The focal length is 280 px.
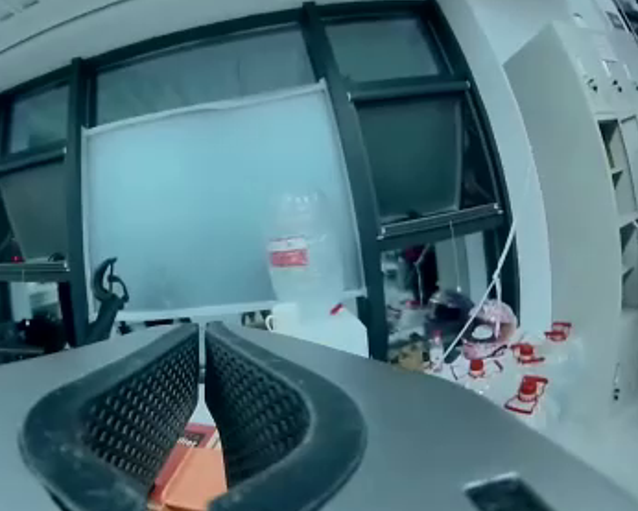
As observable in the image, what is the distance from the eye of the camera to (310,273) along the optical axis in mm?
959

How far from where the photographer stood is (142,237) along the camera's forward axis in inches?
53.49

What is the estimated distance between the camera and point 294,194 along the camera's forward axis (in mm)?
941

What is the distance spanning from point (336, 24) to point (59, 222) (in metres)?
2.294

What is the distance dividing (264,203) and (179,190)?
19.21 inches

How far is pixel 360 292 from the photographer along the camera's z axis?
158.3 centimetres

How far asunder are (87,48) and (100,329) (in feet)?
5.733

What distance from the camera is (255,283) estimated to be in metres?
1.513

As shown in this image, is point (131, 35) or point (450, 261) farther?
point (450, 261)

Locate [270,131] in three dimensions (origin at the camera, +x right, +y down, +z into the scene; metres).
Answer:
(-0.244, -0.686, 1.456)

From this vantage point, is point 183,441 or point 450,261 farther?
point 450,261

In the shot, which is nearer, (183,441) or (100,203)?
(183,441)

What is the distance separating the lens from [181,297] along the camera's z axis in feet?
4.725

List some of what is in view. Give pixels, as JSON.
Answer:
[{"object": "box", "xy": [183, 475]}]

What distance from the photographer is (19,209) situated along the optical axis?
115.9 centimetres

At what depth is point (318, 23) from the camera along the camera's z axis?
1.375m

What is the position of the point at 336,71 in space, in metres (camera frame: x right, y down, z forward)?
(0.165, -1.014, 1.413)

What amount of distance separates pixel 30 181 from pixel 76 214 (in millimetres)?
566
